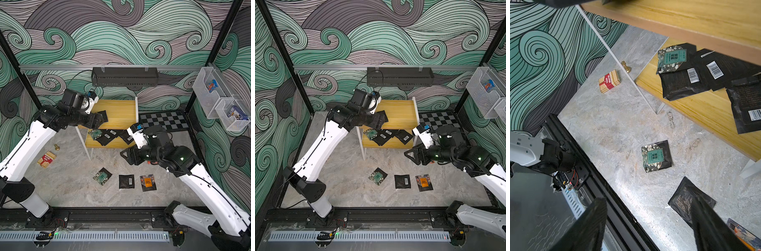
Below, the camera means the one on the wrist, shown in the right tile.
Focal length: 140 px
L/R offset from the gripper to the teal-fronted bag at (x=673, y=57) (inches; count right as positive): 2
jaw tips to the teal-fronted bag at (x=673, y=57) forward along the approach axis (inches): 11
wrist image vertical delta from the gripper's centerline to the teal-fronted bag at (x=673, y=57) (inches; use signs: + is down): -3
